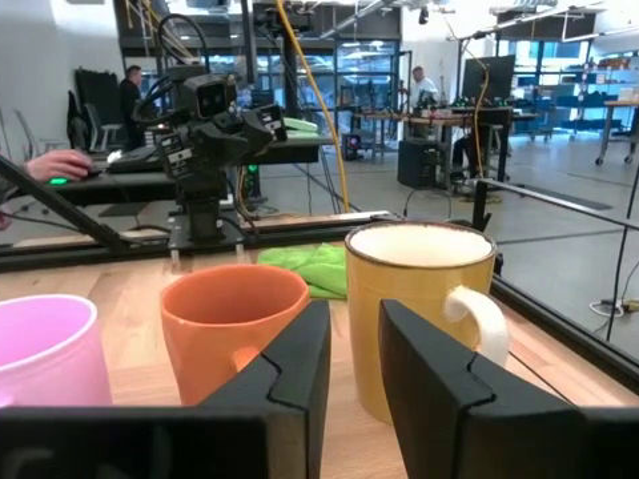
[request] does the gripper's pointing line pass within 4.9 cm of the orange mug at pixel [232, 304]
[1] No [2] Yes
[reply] 1
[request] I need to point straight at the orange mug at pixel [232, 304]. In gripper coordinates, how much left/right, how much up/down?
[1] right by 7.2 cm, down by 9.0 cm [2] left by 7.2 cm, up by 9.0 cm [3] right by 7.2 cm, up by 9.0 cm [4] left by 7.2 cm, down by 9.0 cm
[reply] 4
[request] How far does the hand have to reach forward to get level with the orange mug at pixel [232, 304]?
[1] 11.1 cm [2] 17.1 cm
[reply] 2
